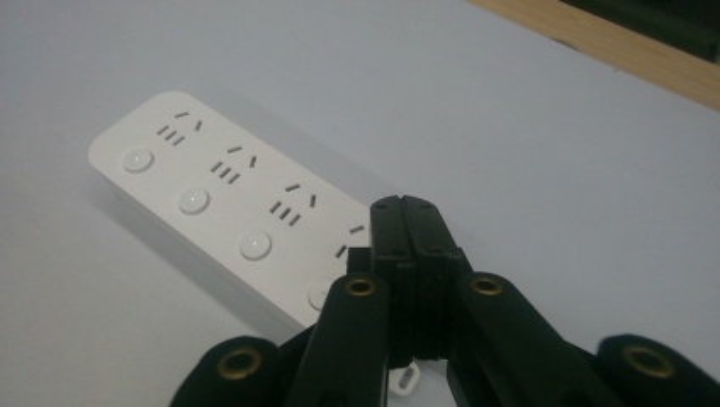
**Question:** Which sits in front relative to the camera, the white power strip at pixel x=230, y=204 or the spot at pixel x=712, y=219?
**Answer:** the white power strip at pixel x=230, y=204

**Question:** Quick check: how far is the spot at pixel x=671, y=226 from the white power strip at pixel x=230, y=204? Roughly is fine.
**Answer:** about 280 mm

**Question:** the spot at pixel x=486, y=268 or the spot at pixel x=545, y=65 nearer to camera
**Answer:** the spot at pixel x=486, y=268

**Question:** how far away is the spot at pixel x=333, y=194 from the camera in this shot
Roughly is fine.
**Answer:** about 201 mm

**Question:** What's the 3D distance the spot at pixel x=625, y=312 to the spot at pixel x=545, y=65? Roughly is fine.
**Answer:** about 207 mm

